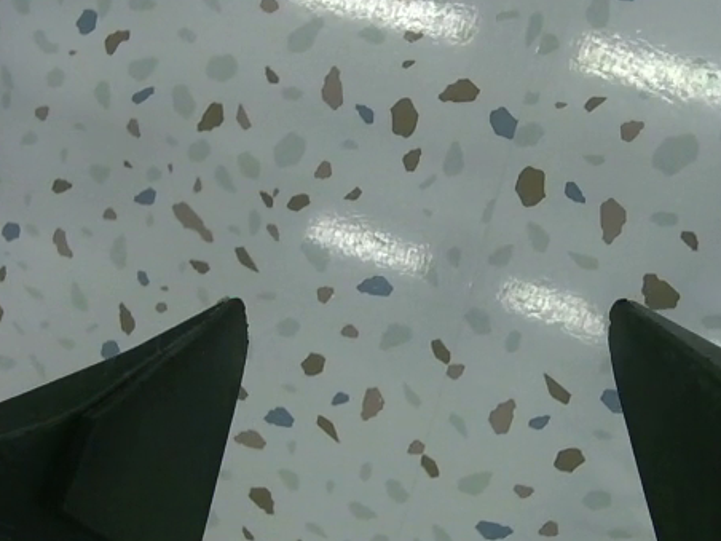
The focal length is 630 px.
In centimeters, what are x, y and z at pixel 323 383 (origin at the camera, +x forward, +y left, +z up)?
(35.9, 2.0, -6.3)

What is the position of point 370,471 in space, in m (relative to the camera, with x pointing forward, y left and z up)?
(0.360, -0.007, -0.113)

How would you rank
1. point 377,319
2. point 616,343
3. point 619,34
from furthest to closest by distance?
point 377,319, point 619,34, point 616,343

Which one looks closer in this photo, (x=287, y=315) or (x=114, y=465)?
(x=114, y=465)

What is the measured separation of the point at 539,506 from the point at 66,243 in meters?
0.32

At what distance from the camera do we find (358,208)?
0.33 m

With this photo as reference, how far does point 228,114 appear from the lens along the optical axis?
1.133ft

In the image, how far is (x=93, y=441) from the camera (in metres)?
0.09

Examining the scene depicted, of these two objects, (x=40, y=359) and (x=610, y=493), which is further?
(x=40, y=359)

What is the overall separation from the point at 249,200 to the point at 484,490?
202 mm

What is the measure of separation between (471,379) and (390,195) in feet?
0.34

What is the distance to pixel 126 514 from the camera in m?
0.10

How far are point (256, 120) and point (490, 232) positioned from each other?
0.14 metres

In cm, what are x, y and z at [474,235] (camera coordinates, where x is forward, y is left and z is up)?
(30.7, -5.7, 1.7)

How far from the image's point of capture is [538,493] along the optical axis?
0.32 meters

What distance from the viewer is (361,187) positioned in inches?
12.80

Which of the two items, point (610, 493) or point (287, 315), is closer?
point (610, 493)

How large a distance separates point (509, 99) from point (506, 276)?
0.09m

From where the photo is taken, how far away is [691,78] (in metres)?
0.26

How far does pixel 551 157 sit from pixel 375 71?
0.10 meters

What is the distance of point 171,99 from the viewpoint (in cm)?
35.7

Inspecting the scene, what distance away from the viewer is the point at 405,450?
348 mm

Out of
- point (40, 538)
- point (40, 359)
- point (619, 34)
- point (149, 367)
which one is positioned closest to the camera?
point (40, 538)
